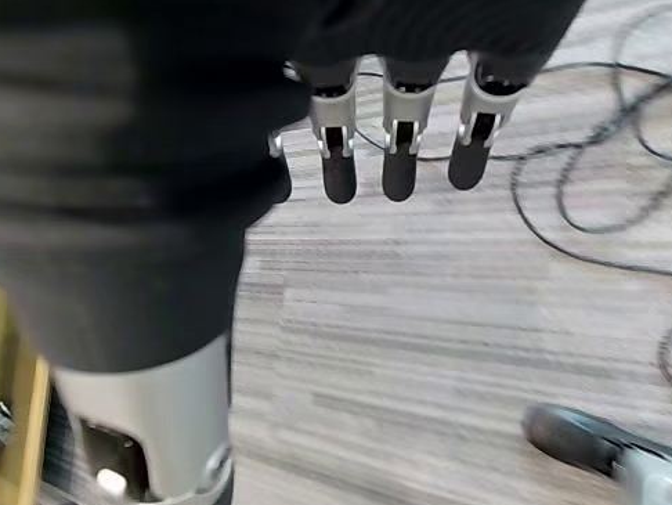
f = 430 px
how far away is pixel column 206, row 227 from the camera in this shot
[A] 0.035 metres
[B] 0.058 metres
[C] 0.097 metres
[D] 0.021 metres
B
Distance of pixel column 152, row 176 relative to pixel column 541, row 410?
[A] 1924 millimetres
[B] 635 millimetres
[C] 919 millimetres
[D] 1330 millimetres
B
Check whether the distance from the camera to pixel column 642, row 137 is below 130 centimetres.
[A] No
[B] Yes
B
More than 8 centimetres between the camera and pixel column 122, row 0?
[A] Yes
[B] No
B
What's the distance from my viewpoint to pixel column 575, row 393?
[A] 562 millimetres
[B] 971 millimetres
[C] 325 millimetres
A
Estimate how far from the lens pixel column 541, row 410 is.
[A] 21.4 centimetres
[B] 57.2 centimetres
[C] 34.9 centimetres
B
